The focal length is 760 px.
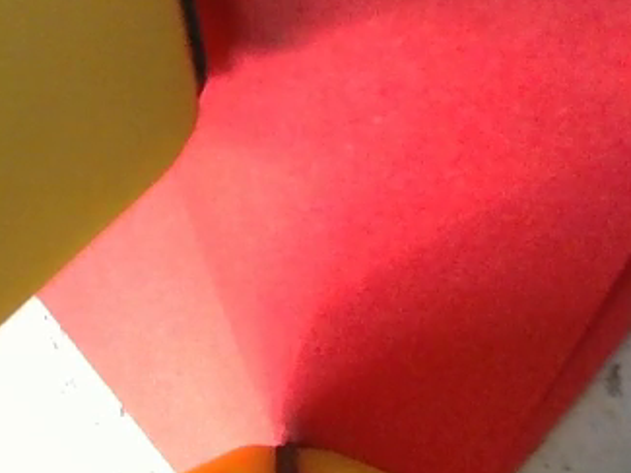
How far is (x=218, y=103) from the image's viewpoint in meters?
0.08

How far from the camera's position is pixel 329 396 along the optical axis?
0.281ft

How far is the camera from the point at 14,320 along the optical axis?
0.465ft

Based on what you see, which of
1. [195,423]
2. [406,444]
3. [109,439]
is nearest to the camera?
[406,444]

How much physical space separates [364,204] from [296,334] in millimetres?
20

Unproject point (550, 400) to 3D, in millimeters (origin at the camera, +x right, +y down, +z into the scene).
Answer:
(20, 14, 67)

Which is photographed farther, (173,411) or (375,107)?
(173,411)

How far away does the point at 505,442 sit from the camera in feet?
0.23

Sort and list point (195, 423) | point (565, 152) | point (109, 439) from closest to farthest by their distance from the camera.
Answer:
point (565, 152) < point (195, 423) < point (109, 439)

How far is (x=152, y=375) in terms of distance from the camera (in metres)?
0.11

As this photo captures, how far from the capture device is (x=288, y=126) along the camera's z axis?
3.07 inches

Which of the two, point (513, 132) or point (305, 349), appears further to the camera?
point (305, 349)

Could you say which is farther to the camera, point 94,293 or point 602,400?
point 94,293

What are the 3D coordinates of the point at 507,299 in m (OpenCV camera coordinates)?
(0.016, 0.005, 0.066)

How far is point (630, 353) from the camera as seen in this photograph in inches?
2.44

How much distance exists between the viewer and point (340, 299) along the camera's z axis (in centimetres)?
8.0

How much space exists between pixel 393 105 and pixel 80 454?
3.97 inches

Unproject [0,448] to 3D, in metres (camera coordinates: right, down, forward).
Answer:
(-0.070, 0.047, 0.166)

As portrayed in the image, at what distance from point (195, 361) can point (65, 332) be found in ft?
0.12

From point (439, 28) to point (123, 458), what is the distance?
9.4cm

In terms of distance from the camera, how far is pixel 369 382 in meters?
0.08

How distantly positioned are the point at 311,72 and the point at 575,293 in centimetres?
3.2
